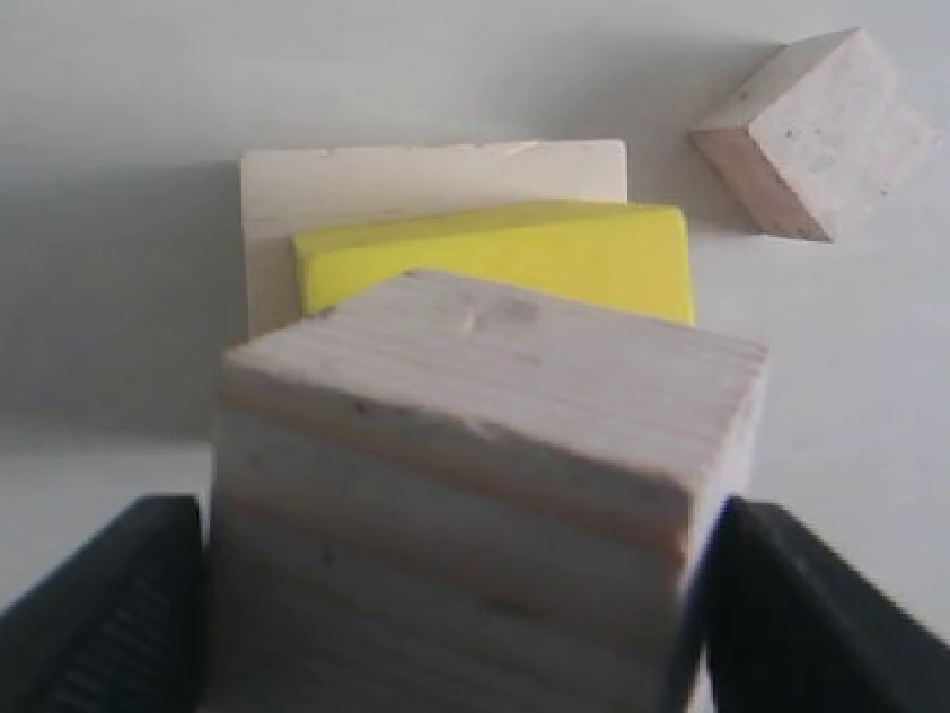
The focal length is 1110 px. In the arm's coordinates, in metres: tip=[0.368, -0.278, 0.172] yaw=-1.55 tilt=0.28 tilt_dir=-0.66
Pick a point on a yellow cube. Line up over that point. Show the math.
Yellow cube: pixel (585, 251)
Going straight down, the gripper lands at: (473, 581)
Gap right in the picture ≈ 0.028 m
Gap up in the picture ≈ 0.029 m
Picture right, in the arm's axes = (cos(yaw), sin(yaw)) = (cos(-1.55), sin(-1.55)) = (0.021, -1.000)
Picture up, in the arm's axes = (-sin(yaw), cos(yaw)) = (1.000, 0.021)
Move = gap right * picture right + gap up * picture up = 0.028 * (0.021, -1.000) + 0.029 * (1.000, 0.021) = (0.030, -0.027) m
Goal = tip + move = (0.368, -0.278) + (0.030, -0.027) = (0.398, -0.305) m
Distance to move = sqrt(0.030^2 + (-0.027)^2) = 0.040 m
Lined up to begin with (within 0.02 m)? 0.040 >= 0.02, so no
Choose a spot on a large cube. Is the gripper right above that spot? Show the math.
Large cube: pixel (475, 472)
Going straight down, the gripper lands at: (473, 581)
Gap right in the picture ≈ -0.004 m
Gap up in the picture ≈ 0.019 m
Picture right, in the arm's axes = (cos(yaw), sin(yaw)) = (cos(-1.55), sin(-1.55)) = (0.021, -1.000)
Picture up, in the arm's axes = (-sin(yaw), cos(yaw)) = (1.000, 0.021)
Move = gap right * picture right + gap up * picture up = -0.004 * (0.021, -1.000) + 0.019 * (1.000, 0.021) = (0.019, 0.004) m
Goal = tip + move = (0.368, -0.278) + (0.019, 0.004) = (0.387, -0.274) m
Distance to move = sqrt(0.019^2 + 0.004^2) = 0.019 m
Lined up (within 0.02 m)? 0.019 < 0.02, so yes
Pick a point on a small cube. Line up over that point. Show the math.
Small cube: pixel (820, 134)
Going straight down, the gripper lands at: (473, 581)
Gap right in the picture ≈ 0.117 m
Gap up in the picture ≈ 0.047 m
Picture right, in the arm's axes = (cos(yaw), sin(yaw)) = (cos(-1.55), sin(-1.55)) = (0.021, -1.000)
Picture up, in the arm's axes = (-sin(yaw), cos(yaw)) = (1.000, 0.021)
Move = gap right * picture right + gap up * picture up = 0.117 * (0.021, -1.000) + 0.047 * (1.000, 0.021) = (0.049, -0.116) m
Goal = tip + move = (0.368, -0.278) + (0.049, -0.116) = (0.417, -0.394) m
Distance to move = sqrt(0.049^2 + (-0.116)^2) = 0.126 m
Lined up to begin with (within 0.02 m)? 0.126 >= 0.02, so no
